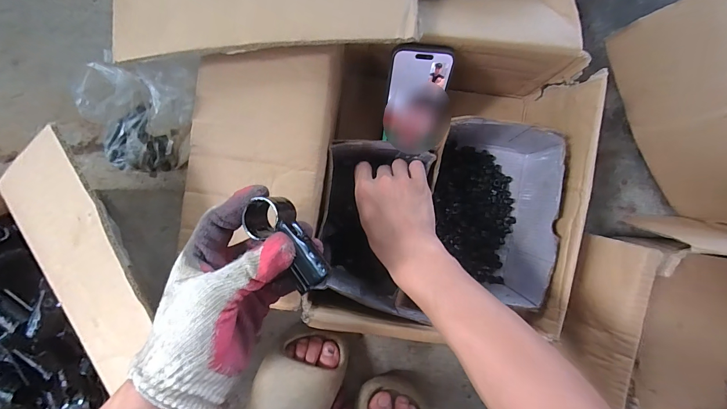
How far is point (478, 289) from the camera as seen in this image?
30.7 cm

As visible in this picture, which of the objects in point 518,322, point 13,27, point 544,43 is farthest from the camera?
point 13,27

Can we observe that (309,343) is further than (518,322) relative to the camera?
Yes

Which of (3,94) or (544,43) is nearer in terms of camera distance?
(544,43)

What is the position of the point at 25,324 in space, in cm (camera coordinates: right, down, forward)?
(-38.6, 13.7, 38.7)

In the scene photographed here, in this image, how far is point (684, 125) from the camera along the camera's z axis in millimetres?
468

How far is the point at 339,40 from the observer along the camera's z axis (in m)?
0.324

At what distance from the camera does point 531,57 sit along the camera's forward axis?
0.384 metres

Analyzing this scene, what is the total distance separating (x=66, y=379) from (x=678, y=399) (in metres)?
0.788

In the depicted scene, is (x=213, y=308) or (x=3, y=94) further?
(x=3, y=94)

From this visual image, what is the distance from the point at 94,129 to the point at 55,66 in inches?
4.15

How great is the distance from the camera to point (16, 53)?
18.37 inches

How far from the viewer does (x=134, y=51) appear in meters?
0.325

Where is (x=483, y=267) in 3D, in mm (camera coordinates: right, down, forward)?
(171, 90, 483)

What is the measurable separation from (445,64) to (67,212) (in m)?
0.397

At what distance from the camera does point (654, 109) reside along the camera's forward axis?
0.487 m

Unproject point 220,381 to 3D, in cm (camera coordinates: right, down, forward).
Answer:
(-10.2, 12.6, 24.1)

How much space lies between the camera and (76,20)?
47.3 cm

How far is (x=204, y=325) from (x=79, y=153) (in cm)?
42.1

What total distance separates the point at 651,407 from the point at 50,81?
0.929 meters

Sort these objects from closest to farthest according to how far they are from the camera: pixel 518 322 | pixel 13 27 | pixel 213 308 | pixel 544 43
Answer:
pixel 213 308, pixel 518 322, pixel 544 43, pixel 13 27

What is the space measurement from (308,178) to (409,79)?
16.8 centimetres

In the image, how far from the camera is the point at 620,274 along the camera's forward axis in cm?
39.3
